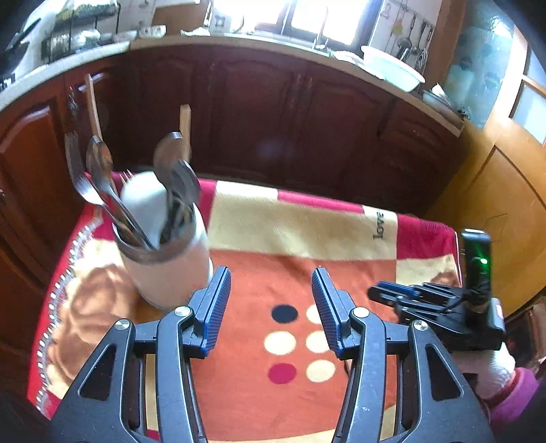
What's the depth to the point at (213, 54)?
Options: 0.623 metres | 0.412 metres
0.623 metres
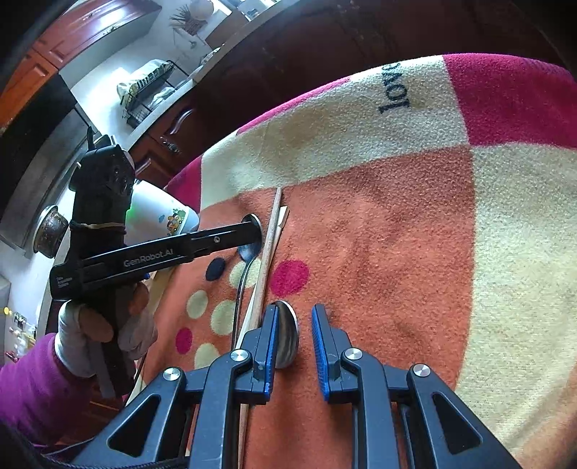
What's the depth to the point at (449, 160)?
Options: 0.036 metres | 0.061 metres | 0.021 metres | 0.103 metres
0.103 metres
